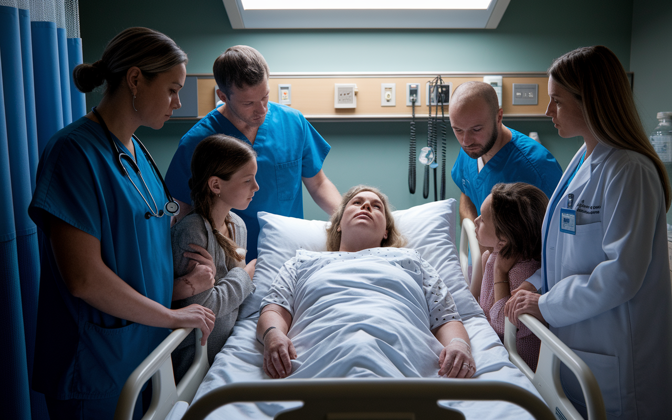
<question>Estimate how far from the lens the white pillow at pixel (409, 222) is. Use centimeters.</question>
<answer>197.4</answer>
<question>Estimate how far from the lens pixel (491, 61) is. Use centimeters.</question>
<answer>258.1</answer>
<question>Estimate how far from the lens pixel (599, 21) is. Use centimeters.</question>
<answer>255.9</answer>
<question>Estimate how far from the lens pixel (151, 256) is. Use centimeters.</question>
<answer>124.6</answer>
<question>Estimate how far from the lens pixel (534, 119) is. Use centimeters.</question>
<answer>260.3</answer>
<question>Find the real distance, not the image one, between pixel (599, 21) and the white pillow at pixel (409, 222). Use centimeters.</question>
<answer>148.5</answer>
